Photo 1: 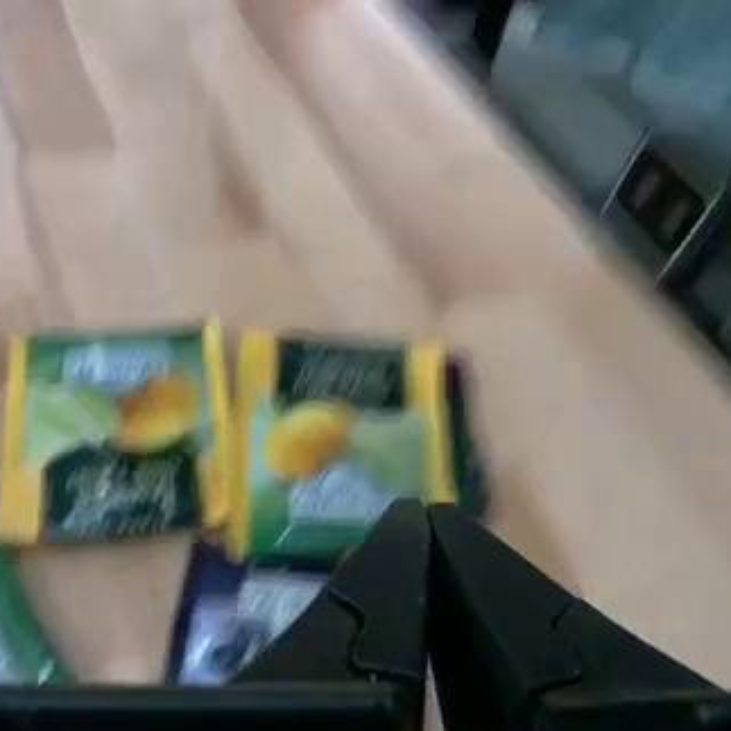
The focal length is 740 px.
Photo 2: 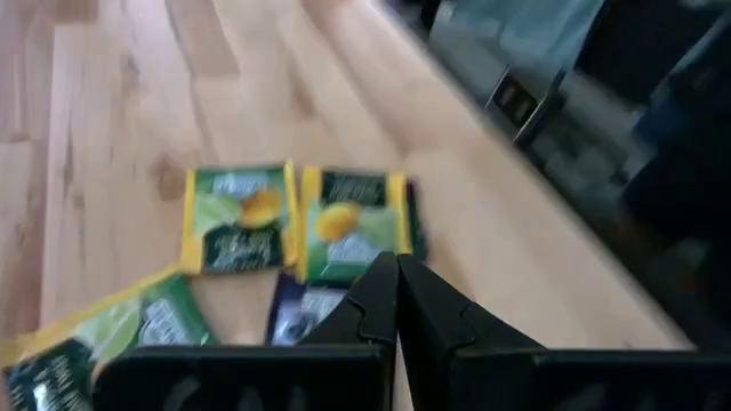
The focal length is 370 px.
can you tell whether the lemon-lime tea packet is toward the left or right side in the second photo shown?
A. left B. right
A. left
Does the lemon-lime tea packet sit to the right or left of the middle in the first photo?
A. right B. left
B. left
